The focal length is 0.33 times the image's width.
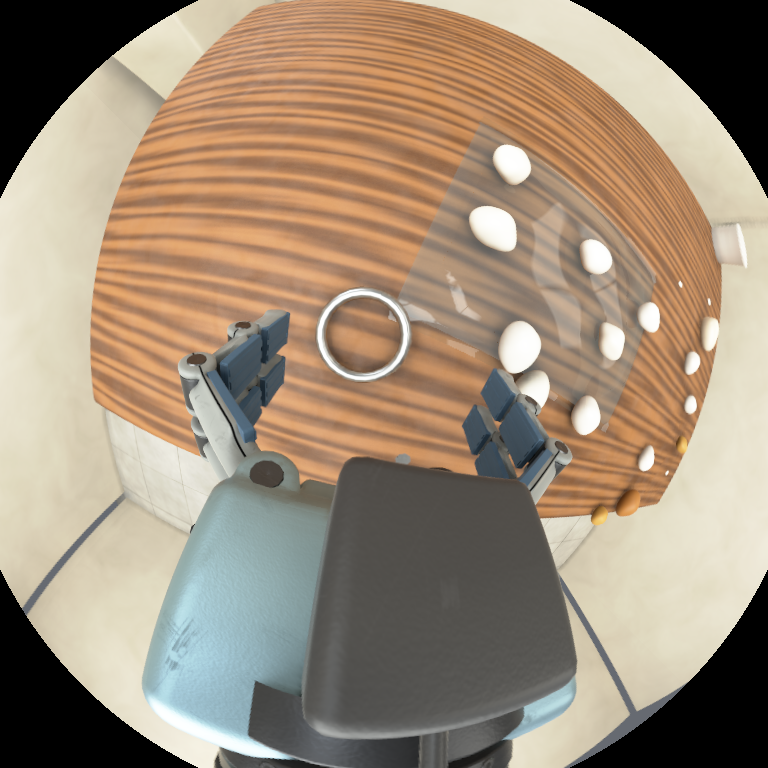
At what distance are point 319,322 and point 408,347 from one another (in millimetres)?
106

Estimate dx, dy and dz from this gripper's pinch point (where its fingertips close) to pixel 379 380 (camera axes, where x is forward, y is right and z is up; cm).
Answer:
(16.6, -0.7, -0.1)

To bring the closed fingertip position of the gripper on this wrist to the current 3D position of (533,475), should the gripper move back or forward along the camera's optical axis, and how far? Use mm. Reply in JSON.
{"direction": "back", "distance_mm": 77}

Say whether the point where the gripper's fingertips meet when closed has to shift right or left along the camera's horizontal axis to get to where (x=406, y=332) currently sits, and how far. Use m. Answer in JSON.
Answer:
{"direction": "right", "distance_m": 0.024}

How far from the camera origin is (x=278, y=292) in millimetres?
280

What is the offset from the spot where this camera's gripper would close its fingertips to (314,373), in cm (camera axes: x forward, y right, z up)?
(16.0, -8.7, 0.7)

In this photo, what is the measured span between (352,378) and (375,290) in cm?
10.5

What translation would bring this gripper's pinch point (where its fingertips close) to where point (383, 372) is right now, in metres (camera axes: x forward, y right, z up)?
(0.149, -0.002, 0.008)

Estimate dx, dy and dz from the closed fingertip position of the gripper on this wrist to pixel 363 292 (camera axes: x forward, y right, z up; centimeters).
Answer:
(12.3, -2.4, 9.6)

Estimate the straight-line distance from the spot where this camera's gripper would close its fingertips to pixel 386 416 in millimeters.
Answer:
186

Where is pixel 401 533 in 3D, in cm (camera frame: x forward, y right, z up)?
(2.5, 0.2, -1.6)

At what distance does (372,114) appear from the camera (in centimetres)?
21.3

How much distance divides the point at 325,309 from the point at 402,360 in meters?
0.11

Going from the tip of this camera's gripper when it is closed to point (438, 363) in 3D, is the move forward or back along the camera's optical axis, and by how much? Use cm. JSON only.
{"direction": "forward", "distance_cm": 16.4}

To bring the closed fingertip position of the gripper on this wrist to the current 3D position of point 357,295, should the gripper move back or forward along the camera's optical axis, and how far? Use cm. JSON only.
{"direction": "forward", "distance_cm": 12.4}

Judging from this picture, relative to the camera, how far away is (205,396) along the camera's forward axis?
66mm

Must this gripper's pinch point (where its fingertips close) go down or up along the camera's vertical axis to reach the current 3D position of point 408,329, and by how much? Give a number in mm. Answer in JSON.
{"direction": "up", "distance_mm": 56}

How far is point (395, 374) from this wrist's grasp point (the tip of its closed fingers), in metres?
0.17

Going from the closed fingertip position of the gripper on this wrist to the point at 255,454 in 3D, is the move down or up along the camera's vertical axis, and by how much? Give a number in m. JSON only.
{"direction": "down", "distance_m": 0.022}

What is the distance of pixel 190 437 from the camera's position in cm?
32.5
